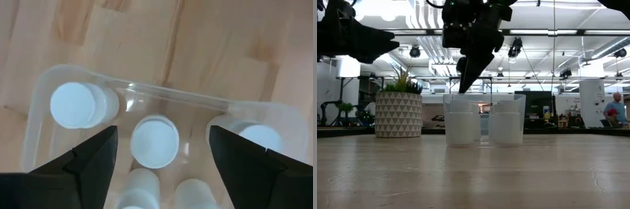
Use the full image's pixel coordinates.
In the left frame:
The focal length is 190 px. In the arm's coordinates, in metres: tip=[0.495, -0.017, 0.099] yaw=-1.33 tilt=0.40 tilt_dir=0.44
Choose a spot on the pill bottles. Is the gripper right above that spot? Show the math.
Pill bottles: pixel (154, 142)
Where the gripper would land: (167, 130)
Offset right in the image ≈ -0.009 m
Offset up in the image ≈ -0.009 m
Image right, in the arm's axes = (cos(yaw), sin(yaw)) = (cos(-1.33), sin(-1.33)) = (0.238, -0.971)
Image up, in the arm's axes = (-sin(yaw), cos(yaw)) = (0.971, 0.238)
Move = offset right × image right + offset up × image up = -0.009 × (0.238, -0.971) + (-0.009) × (0.971, 0.238) = (-0.011, 0.007) m
New position = tip + move = (0.495, -0.017) + (-0.011, 0.007) = (0.484, -0.010) m
Distance to move = √((-0.011)² + 0.007²) = 0.013 m
Lined up (within 0.02 m)? 0.013 < 0.02, so yes
